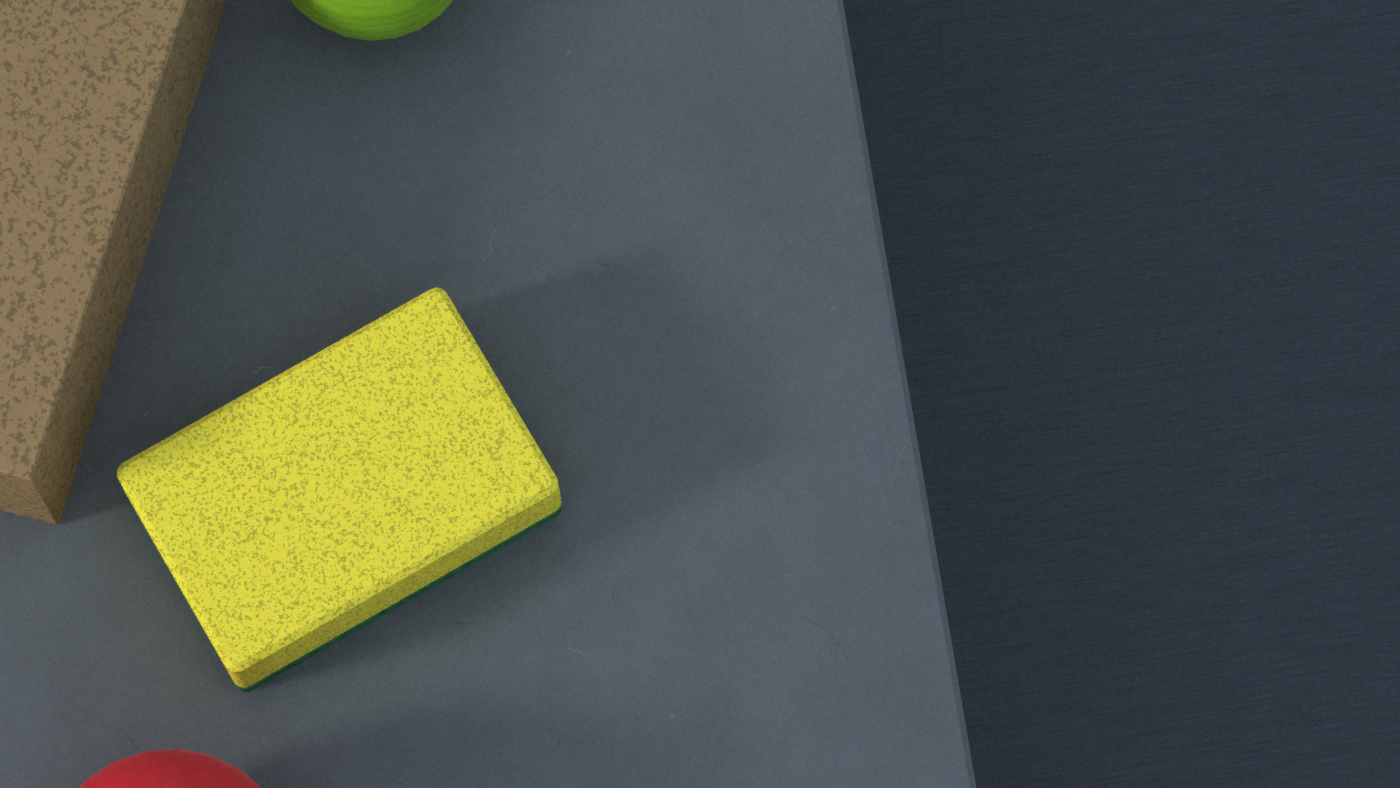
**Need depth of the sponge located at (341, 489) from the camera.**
1.55 meters

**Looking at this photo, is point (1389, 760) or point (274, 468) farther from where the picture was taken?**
point (1389, 760)

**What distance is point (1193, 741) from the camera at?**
2.24 meters

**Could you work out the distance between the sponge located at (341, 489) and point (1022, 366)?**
0.77 meters

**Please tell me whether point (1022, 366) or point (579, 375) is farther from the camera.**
point (1022, 366)

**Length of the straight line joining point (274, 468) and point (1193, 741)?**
0.77 meters

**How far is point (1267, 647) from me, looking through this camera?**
2.25 meters

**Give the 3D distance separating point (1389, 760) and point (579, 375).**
0.74 meters

